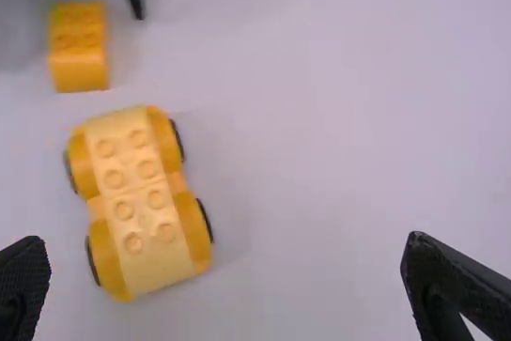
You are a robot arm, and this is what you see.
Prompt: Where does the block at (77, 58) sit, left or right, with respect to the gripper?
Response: left

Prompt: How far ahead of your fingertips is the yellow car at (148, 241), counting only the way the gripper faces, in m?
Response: 0.057 m

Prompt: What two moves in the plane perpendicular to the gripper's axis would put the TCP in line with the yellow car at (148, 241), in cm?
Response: left: 3.4 cm / down: 5.1 cm

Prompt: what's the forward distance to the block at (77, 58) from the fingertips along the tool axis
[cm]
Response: 13.6 cm

